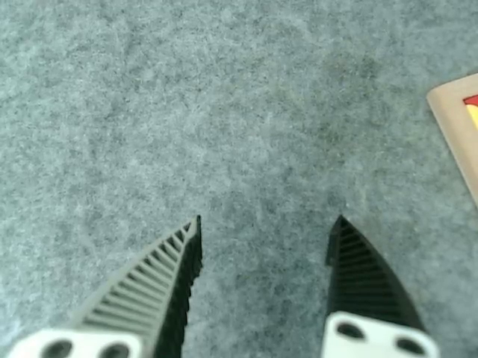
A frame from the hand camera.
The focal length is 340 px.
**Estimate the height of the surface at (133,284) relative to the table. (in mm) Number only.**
56

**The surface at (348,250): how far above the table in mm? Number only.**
40

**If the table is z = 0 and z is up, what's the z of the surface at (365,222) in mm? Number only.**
0

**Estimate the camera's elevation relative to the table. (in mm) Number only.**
148

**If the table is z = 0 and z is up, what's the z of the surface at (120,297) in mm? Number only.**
58

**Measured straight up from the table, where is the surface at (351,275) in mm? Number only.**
50

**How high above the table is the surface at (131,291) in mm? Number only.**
57

